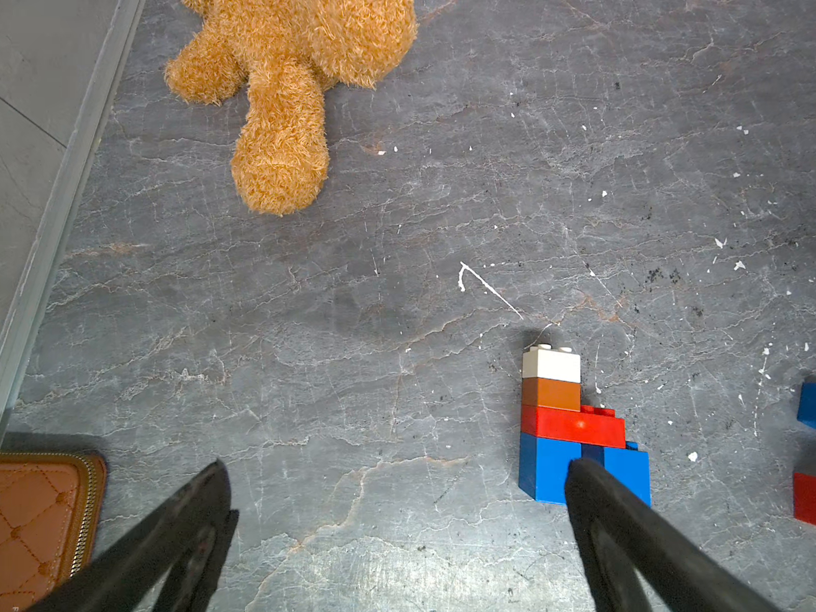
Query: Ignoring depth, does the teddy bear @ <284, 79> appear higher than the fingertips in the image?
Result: Yes.
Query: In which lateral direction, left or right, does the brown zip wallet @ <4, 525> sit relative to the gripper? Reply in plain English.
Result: Horizontally, the brown zip wallet @ <4, 525> is offset from the gripper to the left.
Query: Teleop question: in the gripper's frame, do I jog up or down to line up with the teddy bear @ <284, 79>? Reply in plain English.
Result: In the tool frame, pointing straight at the teddy bear @ <284, 79> requires the gripper to move up.
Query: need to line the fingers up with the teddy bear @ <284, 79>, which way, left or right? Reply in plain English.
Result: Relative to the gripper, the teddy bear @ <284, 79> is on the left.
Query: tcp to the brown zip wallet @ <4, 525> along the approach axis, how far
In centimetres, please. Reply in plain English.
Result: In the gripper's forward direction, the gap from the tips to the brown zip wallet @ <4, 525> measures 7.0 centimetres.
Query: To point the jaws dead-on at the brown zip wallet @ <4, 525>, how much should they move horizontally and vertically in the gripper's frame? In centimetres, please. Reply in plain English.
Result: To line the gripper up with the brown zip wallet @ <4, 525> in its own frame, it should move 25.4 centimetres left and 13.5 centimetres down.
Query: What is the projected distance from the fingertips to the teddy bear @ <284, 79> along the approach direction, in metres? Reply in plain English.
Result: The axial distance from the jaws to the teddy bear @ <284, 79> is 0.253 metres.
